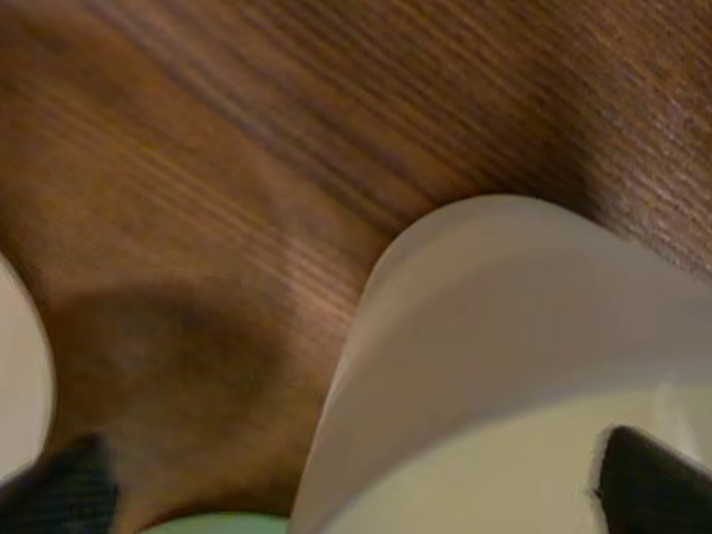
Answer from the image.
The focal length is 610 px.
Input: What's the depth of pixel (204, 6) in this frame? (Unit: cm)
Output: ~12 centimeters
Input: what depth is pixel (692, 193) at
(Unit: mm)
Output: ~128 millimeters
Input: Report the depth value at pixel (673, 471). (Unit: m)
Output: ~0.08 meters
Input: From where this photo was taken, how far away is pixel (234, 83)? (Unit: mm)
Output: ~121 millimeters
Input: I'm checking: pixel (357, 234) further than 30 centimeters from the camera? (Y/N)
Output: N
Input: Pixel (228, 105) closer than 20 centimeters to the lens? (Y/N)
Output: Y
